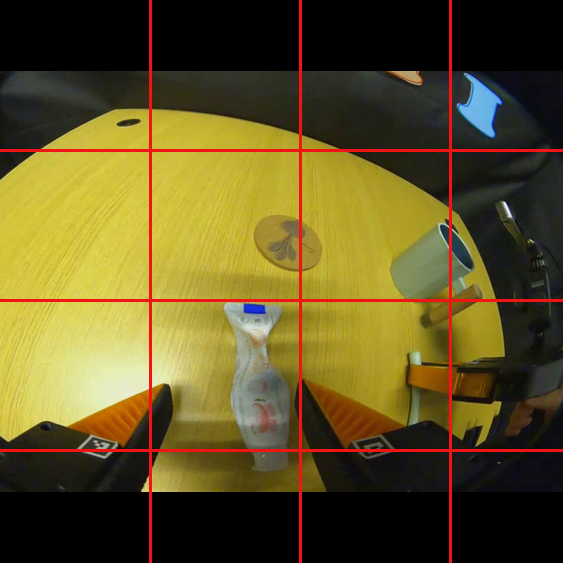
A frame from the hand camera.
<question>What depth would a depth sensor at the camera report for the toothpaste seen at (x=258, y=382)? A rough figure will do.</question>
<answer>Roughly 16cm</answer>
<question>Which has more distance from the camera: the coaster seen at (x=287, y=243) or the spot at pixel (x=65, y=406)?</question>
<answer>The coaster seen at (x=287, y=243)</answer>
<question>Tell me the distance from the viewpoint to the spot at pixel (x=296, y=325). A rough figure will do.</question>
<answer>Roughly 21cm</answer>
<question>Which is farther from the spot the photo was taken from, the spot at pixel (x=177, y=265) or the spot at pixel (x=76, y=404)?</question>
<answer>The spot at pixel (x=177, y=265)</answer>
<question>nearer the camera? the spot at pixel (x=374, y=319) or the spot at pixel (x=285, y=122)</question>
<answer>The spot at pixel (x=374, y=319)</answer>
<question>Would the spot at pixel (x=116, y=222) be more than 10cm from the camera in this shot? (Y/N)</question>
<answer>Y</answer>
